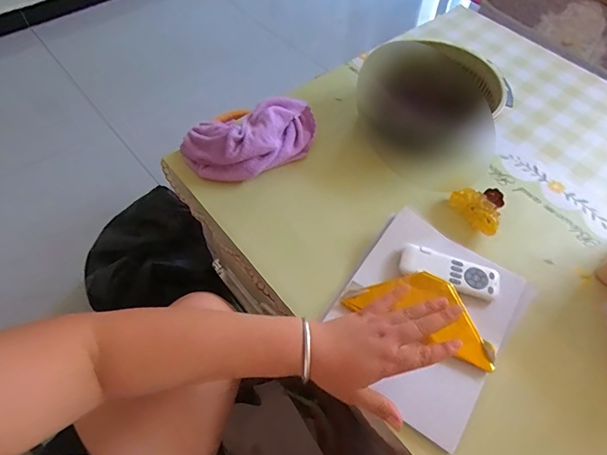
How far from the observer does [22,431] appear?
0.30 meters

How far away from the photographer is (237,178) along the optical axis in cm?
62.7

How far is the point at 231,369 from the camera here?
0.39m

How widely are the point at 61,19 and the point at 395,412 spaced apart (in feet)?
6.30

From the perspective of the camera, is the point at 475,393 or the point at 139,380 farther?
the point at 475,393

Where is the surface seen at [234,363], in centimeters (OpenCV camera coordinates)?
(-6.6, 13.1, 39.2)

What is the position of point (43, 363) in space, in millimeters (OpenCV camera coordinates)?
(-196, 102, 305)

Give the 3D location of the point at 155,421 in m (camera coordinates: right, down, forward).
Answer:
(-0.168, 0.219, 0.459)

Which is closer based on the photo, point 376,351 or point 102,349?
point 102,349

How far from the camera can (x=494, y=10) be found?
1313 millimetres

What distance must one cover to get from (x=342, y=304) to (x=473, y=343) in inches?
6.19

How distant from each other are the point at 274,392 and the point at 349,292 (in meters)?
0.37

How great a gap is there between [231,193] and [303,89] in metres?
0.26

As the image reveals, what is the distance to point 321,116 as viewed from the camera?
0.70m

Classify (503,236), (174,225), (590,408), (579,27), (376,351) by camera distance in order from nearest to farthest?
1. (376,351)
2. (590,408)
3. (503,236)
4. (174,225)
5. (579,27)

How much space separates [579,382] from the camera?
472 millimetres

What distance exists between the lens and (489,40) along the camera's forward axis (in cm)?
90.0

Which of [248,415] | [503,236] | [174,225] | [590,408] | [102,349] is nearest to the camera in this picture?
[102,349]

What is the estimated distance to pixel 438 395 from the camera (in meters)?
0.45

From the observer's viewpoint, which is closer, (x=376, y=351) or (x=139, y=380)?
(x=139, y=380)

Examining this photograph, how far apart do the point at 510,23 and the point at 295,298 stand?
116.8 cm

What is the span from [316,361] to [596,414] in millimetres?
325

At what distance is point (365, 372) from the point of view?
0.40m
